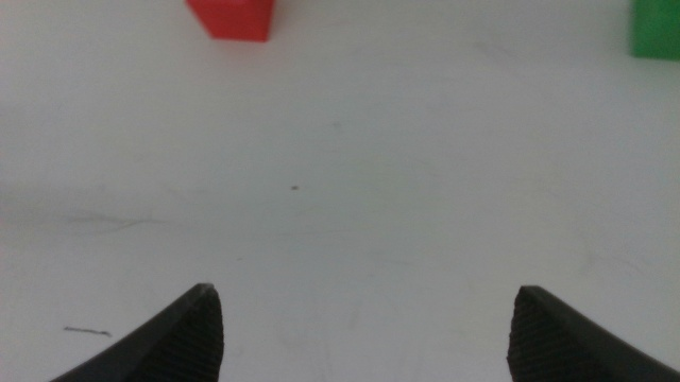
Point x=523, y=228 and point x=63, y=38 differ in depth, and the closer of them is point x=523, y=228.
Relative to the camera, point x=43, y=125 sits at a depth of 16 in.
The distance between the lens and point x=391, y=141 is 14 in.
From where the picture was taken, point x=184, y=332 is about 4 in away.
